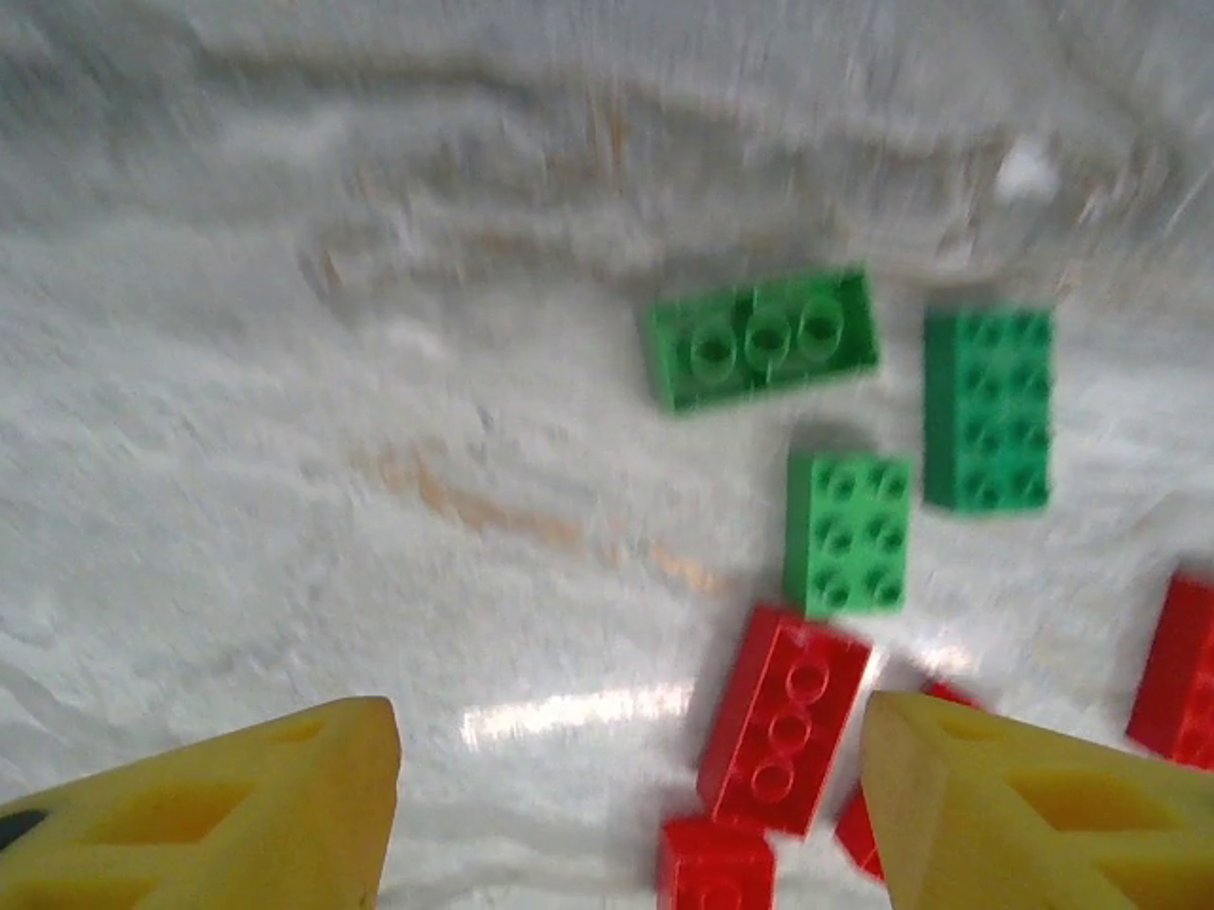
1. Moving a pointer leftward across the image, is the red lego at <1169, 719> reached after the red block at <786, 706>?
no
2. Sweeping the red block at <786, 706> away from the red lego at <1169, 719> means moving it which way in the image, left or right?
left
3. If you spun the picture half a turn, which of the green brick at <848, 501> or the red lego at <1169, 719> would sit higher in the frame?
the red lego
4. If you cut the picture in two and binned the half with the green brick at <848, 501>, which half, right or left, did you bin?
right
